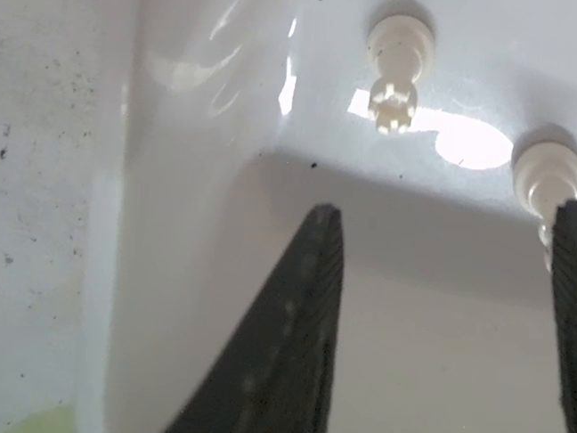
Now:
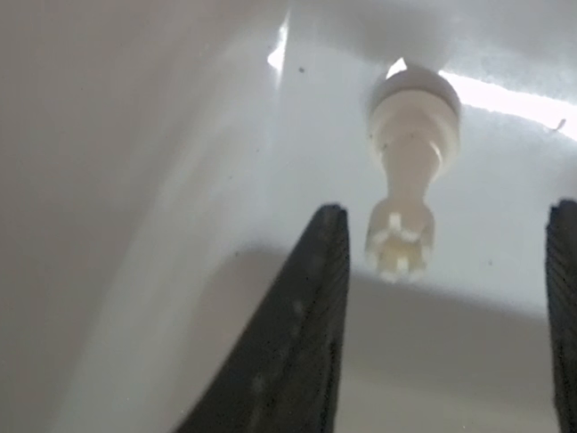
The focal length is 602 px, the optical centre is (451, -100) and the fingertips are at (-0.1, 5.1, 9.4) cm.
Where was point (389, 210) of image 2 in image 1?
[384, 85]
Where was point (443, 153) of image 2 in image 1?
[424, 55]
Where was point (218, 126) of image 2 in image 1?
[254, 39]
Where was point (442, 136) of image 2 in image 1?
[423, 45]
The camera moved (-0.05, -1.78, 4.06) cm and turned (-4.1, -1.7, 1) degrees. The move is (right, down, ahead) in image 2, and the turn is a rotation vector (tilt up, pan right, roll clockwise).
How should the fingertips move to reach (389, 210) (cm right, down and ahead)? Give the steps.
In image 1: (384, 85)
Lens distortion: small
With the camera's turn undone = (384, 85) rotated by (4.1, 1.7, -1) degrees = (406, 39)
Parallax in y = 39 - 210 = -171 px
Pixels from centre = 39 - (-100) = 139 px
Depth = (focal length * move down - pixels from centre * move ahead) / parallax = (602 * (-1.78) - 139 * 4.06) / (-171) = (-1071.56 - 564.34) / (-171) = -1635.9 / (-171) = 9.6 cm
Right of the camera: about -1.0 cm
Down from the camera: about 4.6 cm
Offset = (right, down, depth) - fingertips = (-1.0, 4.6, 9.6) - (-0.1, 5.1, 9.4) = (-0.9, -0.5, 0.2) cm
Would closing now pinch that exact spot? yes
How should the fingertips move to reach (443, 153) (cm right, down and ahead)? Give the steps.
In image 1: (424, 55)
Lens distortion: small
With the camera's turn undone = (424, 55) rotated by (4.1, 1.7, -1) degrees = (444, 10)
Parallax in y = 10 - 153 = -143 px
Pixels from centre = 10 - (-100) = 110 px
Depth = (focal length * move down - pixels from centre * move ahead) / parallax = (602 * (-1.78) - 110 * 4.06) / (-143) = (-1071.56 - 446.6) / (-143) = -1518.16 / (-143) = 10.6 cm
Right of the camera: about -0.1 cm
Down from the camera: about 4.2 cm
Offset = (right, down, depth) - fingertips = (-0.1, 4.2, 10.6) - (-0.1, 5.1, 9.4) = (0.0, -0.9, 1.2) cm
Would closing now pinch that exact spot? maybe
